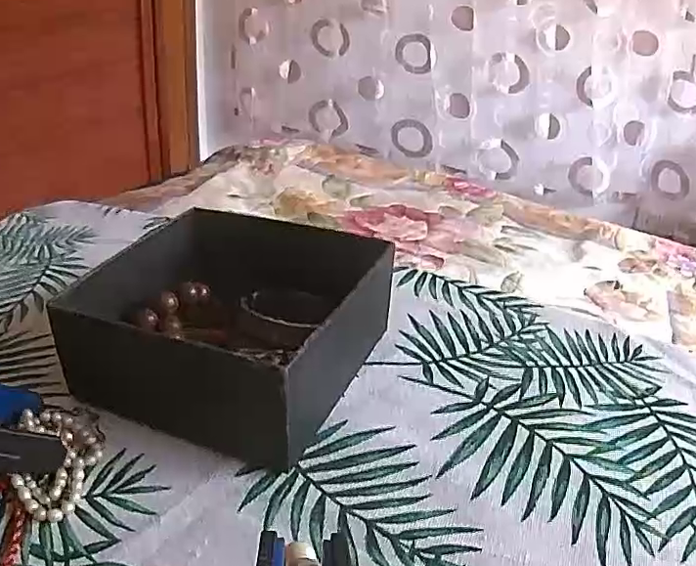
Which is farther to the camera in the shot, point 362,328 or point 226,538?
point 362,328

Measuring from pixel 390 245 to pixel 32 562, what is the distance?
0.225 meters

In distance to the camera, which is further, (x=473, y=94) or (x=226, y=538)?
(x=473, y=94)

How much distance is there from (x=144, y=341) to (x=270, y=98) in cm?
221.5

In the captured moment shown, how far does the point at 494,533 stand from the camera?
219mm

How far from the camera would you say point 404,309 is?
367 mm

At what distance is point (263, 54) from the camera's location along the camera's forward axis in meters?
2.234

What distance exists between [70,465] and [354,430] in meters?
0.128

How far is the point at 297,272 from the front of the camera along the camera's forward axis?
0.338 meters

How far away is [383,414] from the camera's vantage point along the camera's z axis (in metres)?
0.279

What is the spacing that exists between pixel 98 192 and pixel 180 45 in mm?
1112

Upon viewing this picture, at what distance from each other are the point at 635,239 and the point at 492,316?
1096mm

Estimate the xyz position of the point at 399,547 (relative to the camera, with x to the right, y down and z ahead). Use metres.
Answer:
(0.021, 0.099, 0.211)

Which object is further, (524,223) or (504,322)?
(524,223)

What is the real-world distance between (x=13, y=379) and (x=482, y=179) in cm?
200.8

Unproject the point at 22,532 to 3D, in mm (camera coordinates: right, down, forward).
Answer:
(-133, 97, 204)

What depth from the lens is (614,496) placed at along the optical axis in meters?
0.237

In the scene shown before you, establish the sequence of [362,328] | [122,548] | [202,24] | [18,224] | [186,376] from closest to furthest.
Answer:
[122,548] → [186,376] → [362,328] → [18,224] → [202,24]

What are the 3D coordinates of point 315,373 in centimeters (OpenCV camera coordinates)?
(-1.3, 3.7, 24.4)

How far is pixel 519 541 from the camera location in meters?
0.215

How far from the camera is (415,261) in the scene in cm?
107.8

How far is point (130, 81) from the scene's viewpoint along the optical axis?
4.328 ft

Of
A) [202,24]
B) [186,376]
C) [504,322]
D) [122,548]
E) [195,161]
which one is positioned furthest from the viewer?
[195,161]
